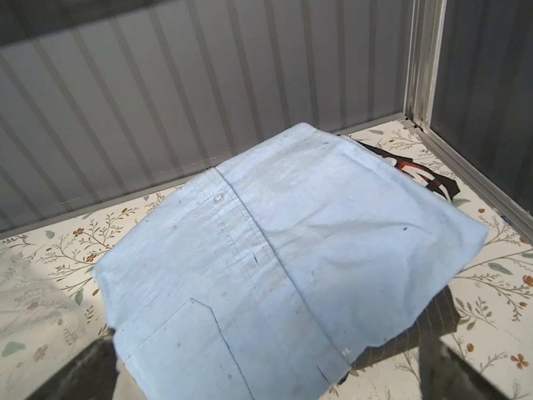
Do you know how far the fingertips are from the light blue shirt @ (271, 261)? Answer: Around 0.155 m
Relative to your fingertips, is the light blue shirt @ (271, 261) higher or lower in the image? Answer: Higher
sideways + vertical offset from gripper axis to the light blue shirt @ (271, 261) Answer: Left by 0.001 m / down by 0.080 m
